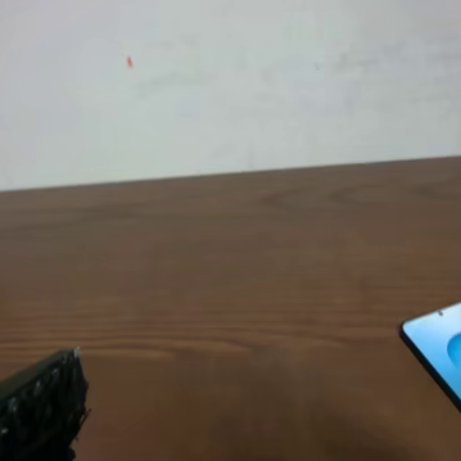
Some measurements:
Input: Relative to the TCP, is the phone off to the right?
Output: yes
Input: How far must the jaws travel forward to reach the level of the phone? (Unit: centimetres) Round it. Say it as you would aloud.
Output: seventeen centimetres
